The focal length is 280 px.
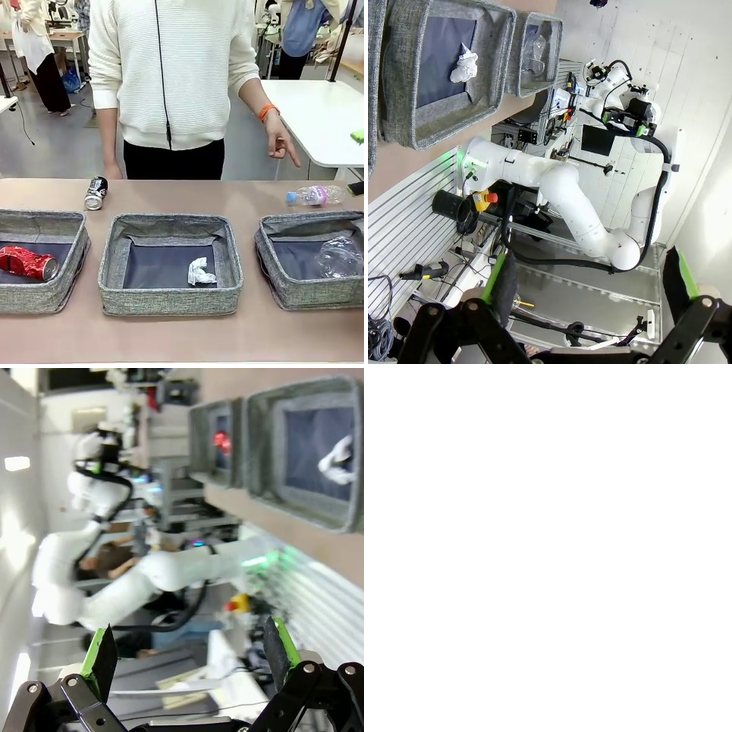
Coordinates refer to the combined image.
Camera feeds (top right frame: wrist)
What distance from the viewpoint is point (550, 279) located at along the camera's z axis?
3.08 m

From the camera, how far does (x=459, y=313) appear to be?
0.10 m

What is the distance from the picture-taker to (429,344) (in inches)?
3.15

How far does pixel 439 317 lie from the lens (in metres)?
0.09

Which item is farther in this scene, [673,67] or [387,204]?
[673,67]

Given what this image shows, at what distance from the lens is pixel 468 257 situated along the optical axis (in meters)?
1.07

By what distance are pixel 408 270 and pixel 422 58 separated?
633mm

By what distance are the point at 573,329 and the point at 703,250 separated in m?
2.14

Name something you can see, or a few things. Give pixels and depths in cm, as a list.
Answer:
- paper wad (465, 63): 46.5 cm

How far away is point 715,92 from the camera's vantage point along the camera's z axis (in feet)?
9.38

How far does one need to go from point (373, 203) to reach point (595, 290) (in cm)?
292.7

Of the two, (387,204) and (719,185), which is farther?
(719,185)

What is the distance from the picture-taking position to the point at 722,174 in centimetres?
283.7

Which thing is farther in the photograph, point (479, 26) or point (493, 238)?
point (493, 238)

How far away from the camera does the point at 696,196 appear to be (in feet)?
11.60

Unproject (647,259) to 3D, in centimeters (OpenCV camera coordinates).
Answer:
(141.7, 113.6, 372.0)

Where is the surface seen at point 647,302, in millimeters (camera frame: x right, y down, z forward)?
(1153, 1453, 2925)

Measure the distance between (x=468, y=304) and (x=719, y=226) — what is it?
312.1 cm
